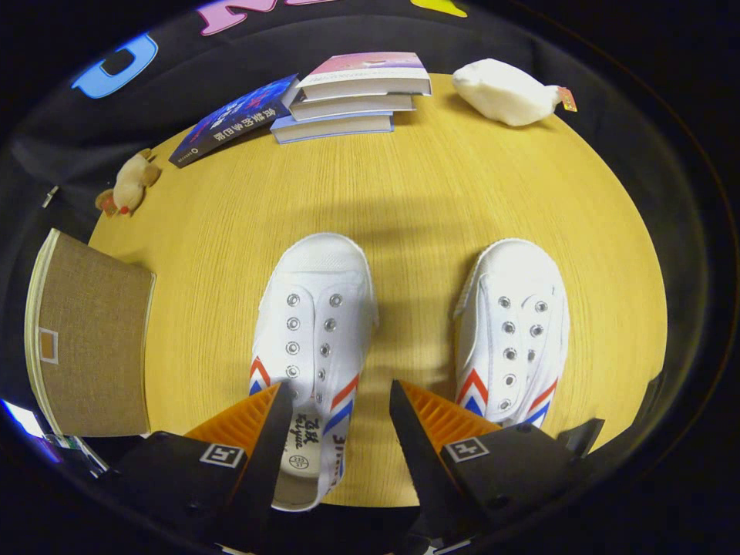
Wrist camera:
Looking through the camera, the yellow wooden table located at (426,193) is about 240 millimetres away.
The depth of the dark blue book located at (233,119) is 275 millimetres.
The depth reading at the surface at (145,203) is 336 millimetres.
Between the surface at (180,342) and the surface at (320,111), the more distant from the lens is the surface at (320,111).
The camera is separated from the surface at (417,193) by 242 millimetres.
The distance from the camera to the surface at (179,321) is 229 millimetres.
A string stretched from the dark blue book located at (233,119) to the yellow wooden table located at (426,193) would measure 323 millimetres.
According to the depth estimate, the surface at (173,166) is 363 millimetres from the camera.
